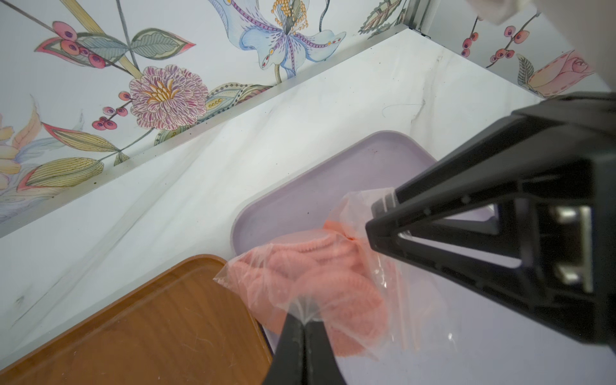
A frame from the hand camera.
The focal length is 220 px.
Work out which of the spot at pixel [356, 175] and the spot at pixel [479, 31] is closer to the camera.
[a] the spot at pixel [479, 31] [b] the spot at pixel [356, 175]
b
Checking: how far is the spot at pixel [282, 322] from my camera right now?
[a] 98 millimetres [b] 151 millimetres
a
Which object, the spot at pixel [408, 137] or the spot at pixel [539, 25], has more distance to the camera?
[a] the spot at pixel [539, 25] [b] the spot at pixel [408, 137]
a
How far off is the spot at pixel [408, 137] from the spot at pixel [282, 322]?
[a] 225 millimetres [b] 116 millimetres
a
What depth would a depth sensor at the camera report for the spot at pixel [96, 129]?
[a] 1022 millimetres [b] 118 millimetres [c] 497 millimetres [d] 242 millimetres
d
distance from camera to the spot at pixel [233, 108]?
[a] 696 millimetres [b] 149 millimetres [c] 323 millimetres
c
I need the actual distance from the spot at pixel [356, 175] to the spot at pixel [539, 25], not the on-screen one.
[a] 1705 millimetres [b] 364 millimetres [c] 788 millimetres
b
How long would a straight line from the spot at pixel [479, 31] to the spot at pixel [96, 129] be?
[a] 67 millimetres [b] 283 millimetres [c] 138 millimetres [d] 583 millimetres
d
